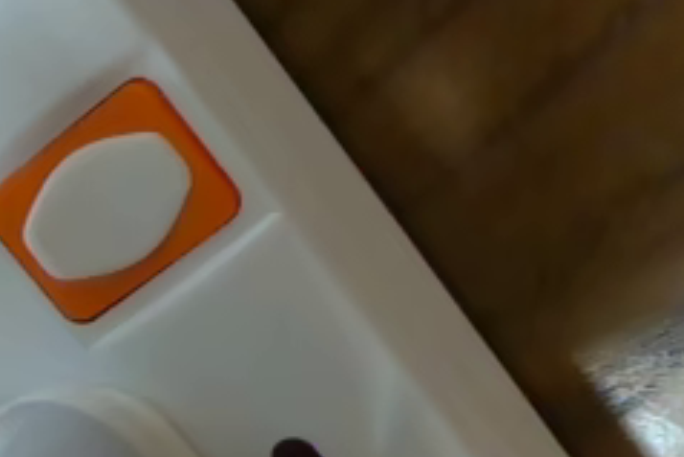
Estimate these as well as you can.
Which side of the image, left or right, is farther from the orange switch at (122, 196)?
Right.
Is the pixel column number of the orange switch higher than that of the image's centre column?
No.
